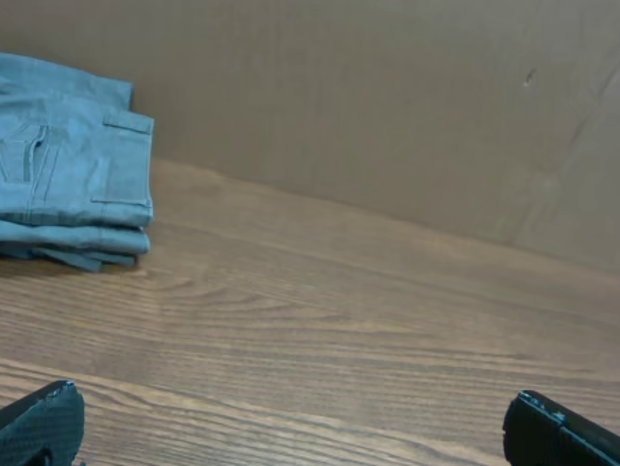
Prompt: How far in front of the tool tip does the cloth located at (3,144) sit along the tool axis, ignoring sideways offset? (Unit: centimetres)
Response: The cloth located at (3,144): 31.1 centimetres.

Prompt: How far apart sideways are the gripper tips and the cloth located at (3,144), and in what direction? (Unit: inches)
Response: 10.0 inches to the left, approximately.

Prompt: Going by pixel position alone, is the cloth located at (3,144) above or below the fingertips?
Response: The cloth located at (3,144) appears above the fingertips in the picture.

